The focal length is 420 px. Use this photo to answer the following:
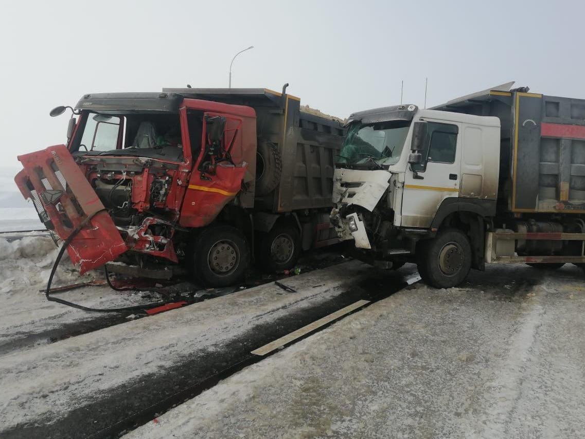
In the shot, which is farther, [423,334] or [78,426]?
[423,334]

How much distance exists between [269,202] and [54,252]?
3.71 m

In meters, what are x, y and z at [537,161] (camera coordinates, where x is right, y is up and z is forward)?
(4.04, 0.95, 6.91)

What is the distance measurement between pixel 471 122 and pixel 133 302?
5.71 metres

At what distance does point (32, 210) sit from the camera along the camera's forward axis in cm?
1499

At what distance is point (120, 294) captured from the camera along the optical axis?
20.0 feet

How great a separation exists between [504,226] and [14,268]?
8.04m

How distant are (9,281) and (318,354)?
189 inches

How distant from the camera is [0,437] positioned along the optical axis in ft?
9.25

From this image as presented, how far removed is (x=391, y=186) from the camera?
644 cm

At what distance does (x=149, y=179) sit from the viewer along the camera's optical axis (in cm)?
577

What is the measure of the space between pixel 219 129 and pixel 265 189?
1.77m

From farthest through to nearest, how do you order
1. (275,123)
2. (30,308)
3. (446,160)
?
(275,123) > (446,160) > (30,308)

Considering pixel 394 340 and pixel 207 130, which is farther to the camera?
pixel 207 130

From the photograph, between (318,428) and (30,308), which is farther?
(30,308)

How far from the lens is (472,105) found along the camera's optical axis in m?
7.72

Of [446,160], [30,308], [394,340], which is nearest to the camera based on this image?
[394,340]

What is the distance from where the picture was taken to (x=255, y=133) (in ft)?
23.3

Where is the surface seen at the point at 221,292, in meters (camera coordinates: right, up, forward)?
(-1.09, -1.12, 6.52)

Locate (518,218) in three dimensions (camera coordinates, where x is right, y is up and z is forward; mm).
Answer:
(3944, 9, 7317)

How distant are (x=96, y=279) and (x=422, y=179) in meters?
5.26

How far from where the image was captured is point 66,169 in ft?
18.8

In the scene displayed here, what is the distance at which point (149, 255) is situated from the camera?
6.17 metres
